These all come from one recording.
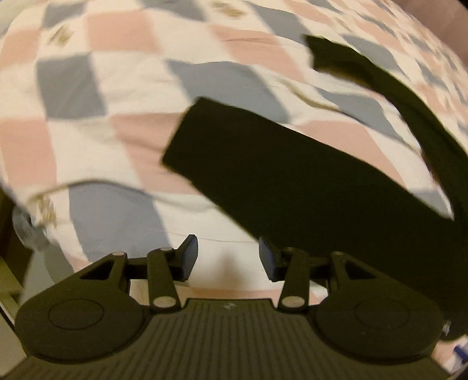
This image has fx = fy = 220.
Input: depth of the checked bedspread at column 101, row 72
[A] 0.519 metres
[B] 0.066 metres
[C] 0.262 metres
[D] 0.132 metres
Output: [C] 0.262 metres
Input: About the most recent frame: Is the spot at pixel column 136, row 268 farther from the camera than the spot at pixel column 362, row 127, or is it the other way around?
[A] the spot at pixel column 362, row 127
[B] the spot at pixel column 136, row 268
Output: [A] the spot at pixel column 362, row 127
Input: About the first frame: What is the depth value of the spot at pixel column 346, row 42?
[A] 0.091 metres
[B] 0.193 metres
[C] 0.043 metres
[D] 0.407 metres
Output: [D] 0.407 metres
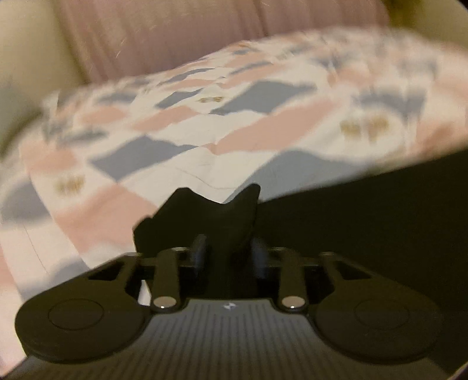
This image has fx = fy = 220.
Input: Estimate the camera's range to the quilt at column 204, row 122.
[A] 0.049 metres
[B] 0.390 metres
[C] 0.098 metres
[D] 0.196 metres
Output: [B] 0.390 metres
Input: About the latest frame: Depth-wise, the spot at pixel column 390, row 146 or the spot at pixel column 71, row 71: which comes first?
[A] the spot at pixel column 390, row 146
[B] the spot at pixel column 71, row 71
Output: [A] the spot at pixel column 390, row 146
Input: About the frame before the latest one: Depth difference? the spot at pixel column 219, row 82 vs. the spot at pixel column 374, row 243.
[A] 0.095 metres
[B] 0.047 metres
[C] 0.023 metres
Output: [B] 0.047 metres
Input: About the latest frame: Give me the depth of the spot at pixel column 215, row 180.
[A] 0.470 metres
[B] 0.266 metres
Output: [B] 0.266 metres
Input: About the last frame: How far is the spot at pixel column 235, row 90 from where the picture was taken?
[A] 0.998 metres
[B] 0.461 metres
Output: [B] 0.461 metres
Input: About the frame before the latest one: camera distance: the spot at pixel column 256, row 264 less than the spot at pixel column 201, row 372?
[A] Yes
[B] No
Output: [B] No
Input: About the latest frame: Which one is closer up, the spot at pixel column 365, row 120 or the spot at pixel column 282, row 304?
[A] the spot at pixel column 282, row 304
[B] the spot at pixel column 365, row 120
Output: [A] the spot at pixel column 282, row 304
